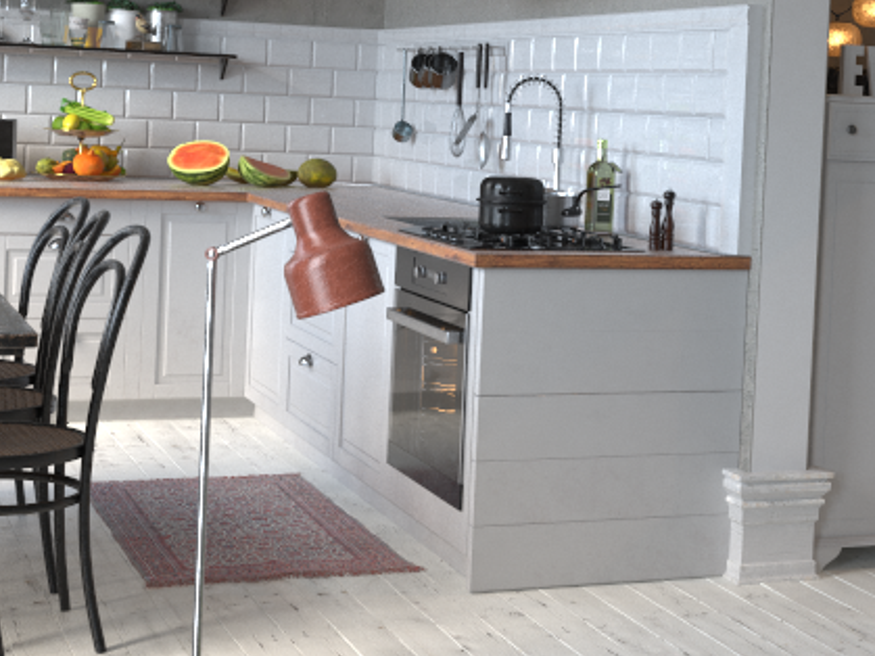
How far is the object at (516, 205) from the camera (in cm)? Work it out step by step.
Endpoints: (478, 204), (544, 204)
Actual span ~ 17.4 cm
Span in the image = 544 - 478 = 66 px
Focal length ~ 1850 px
Depth = focal length * actual span / span in the image = 1850 * 17.4 / 66 = 487.7 cm
